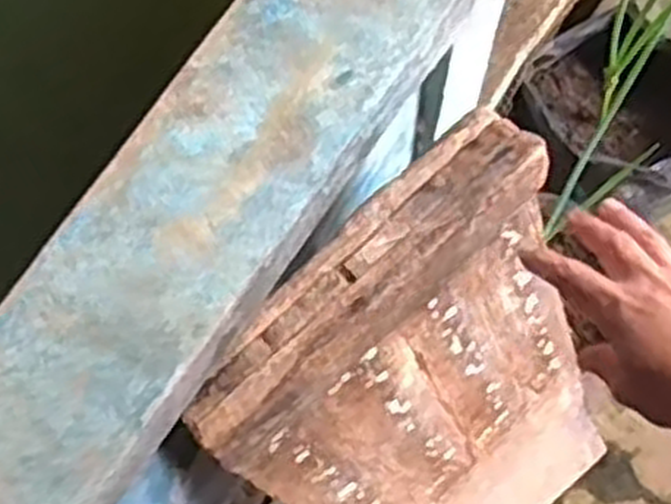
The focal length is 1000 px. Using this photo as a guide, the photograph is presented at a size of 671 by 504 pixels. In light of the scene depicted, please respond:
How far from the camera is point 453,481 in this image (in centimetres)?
101.5

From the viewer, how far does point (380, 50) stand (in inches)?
25.09

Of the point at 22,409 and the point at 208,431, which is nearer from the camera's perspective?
the point at 22,409

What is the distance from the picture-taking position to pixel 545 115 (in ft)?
4.121

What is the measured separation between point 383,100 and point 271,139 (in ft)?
0.259

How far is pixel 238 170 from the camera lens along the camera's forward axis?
610 millimetres

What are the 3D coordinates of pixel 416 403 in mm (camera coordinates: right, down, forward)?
(69, 128, 840)

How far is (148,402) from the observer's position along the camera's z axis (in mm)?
583

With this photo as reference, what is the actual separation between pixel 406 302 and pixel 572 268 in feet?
0.388

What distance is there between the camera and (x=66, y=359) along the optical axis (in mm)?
573

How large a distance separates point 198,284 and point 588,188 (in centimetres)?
74.3

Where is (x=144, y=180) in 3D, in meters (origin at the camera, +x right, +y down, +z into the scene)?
(-0.114, -0.042, 0.596)

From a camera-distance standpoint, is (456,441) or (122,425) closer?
(122,425)

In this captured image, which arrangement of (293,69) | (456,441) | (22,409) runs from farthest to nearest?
(456,441), (293,69), (22,409)

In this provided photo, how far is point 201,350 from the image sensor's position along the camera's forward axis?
60.4 centimetres

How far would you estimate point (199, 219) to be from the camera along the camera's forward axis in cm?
59.9

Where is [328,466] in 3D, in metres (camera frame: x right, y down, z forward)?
(-0.005, 0.172, 0.800)

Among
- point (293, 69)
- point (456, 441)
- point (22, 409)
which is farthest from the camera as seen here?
point (456, 441)

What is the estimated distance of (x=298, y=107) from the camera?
61.9 centimetres

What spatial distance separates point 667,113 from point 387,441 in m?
0.674

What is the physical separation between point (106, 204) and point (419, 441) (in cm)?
42.2

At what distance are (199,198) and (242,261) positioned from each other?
0.045 m
